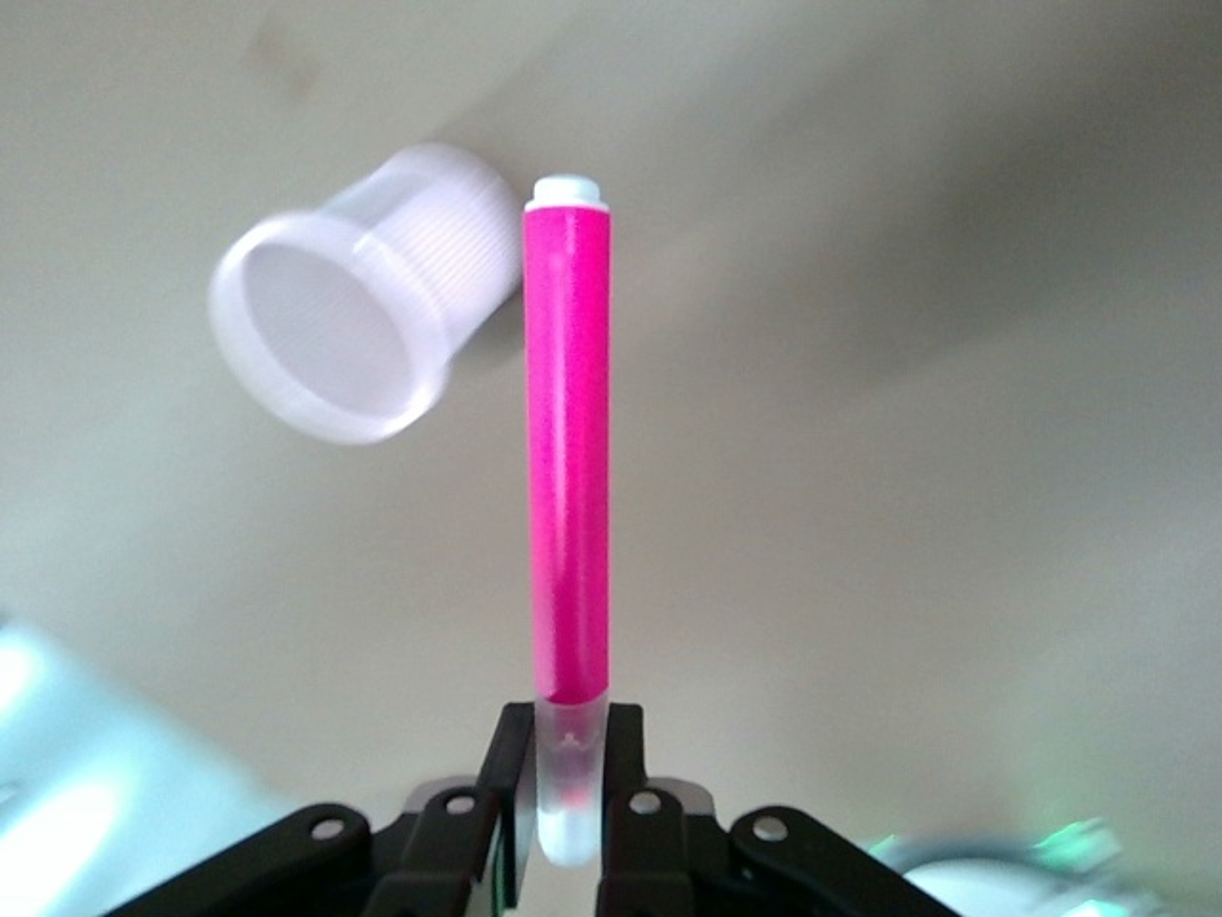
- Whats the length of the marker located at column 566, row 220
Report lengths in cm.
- 14 centimetres.
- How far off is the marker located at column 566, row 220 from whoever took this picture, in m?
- 0.12 metres.
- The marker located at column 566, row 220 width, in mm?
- 14 millimetres.
